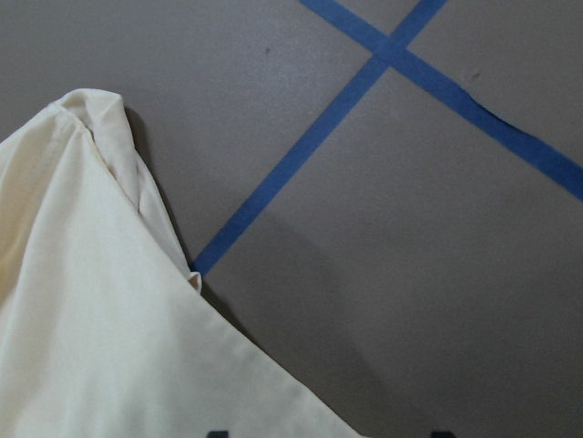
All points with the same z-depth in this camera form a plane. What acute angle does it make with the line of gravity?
67 deg

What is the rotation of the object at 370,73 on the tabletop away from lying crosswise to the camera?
45 deg

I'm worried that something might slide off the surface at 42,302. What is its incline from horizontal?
9 deg

